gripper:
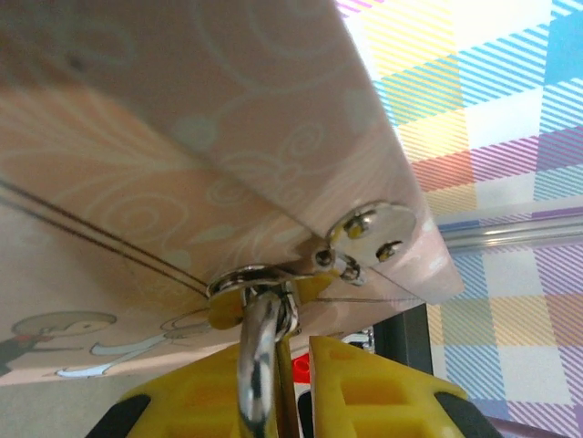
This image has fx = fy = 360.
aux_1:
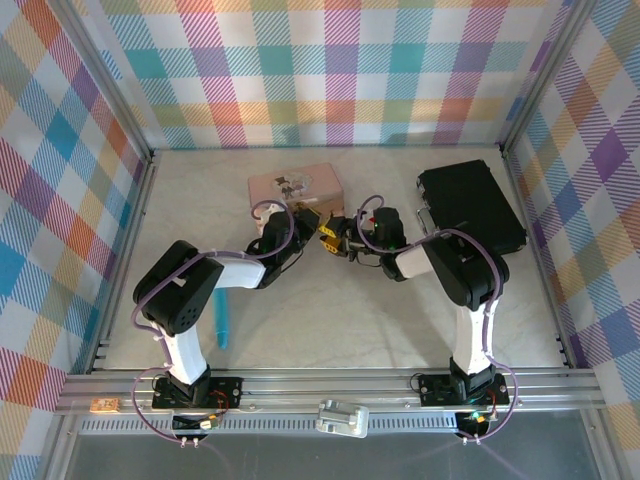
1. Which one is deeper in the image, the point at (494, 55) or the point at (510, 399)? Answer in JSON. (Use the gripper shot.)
{"answer": "point at (510, 399)"}
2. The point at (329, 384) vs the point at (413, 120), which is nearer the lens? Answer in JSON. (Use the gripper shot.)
{"answer": "point at (329, 384)"}
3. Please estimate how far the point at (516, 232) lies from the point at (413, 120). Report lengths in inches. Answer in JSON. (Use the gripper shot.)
{"answer_in": 14.3}
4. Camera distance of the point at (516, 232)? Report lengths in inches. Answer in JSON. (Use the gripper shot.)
{"answer_in": 26.8}
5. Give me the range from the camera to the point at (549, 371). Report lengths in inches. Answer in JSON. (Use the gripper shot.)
{"answer_in": 22.7}
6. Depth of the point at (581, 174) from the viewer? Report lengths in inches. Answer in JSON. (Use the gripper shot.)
{"answer_in": 21.9}
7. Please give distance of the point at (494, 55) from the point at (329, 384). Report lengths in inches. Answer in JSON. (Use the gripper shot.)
{"answer_in": 18.1}
